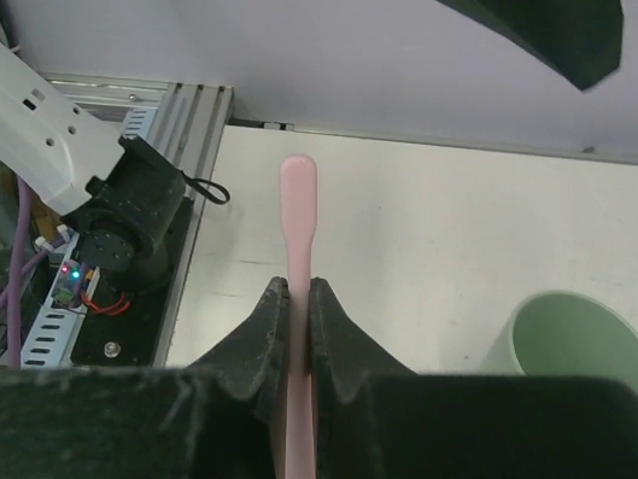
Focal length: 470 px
Tell me how much more distant point [240, 220] is than the cup @ [575, 345]. Use centimetres. Answer: about 18.9 cm
Tell me how much more distant point [374, 299] is than the toothbrush @ [298, 200]. Use centimetres. Answer: about 34.5 cm
Tell me how much more distant point [243, 182] is than point [60, 352]. Use centimetres. Answer: about 13.7 cm
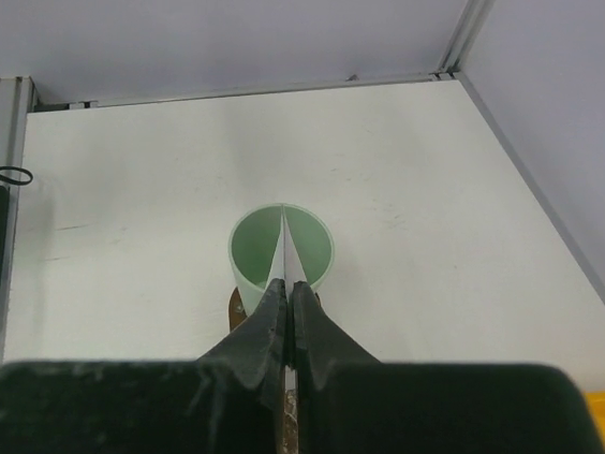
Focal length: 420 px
Tell me how much more distant point [55, 273] is than the mint-green cup @ [250, 245]. Use centimetres. Answer: about 8.2 cm
